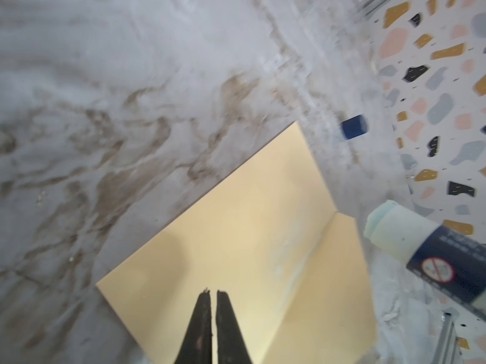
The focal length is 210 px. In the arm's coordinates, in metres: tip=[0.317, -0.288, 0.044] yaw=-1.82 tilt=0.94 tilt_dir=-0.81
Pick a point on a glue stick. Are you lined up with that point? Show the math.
Glue stick: at (455, 254)
Spot straight below the gripper: (182, 298)
Error right in the picture ≈ 0.071 m
Error up in the picture ≈ 0.021 m
Picture right, in the arm's axes = (cos(yaw), sin(yaw)) = (cos(-1.82), sin(-1.82)) = (-0.247, -0.969)
Picture up, in the arm's axes = (-sin(yaw), cos(yaw)) = (0.969, -0.247)
Move = error right × picture right + error up × picture up = 0.071 × (-0.247, -0.969) + 0.021 × (0.969, -0.247) = (0.003, -0.074) m
Goal = tip + move = (0.317, -0.288) + (0.003, -0.074) = (0.320, -0.362) m
Length of the move = √(0.003² + (-0.074)²) = 0.074 m
Lined up (within 0.02 m)? 0.074 ≥ 0.02, so no
